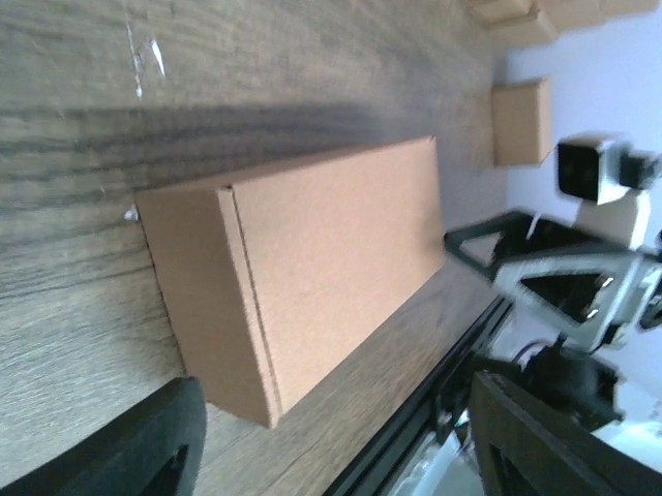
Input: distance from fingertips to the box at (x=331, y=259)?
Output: Straight-line range from the fingertips to the box at (x=331, y=259): 3.4 inches.
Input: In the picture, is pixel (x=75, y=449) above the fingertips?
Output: No.
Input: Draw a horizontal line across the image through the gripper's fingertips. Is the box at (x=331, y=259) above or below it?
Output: In the image, the box at (x=331, y=259) is above the gripper's fingertips.
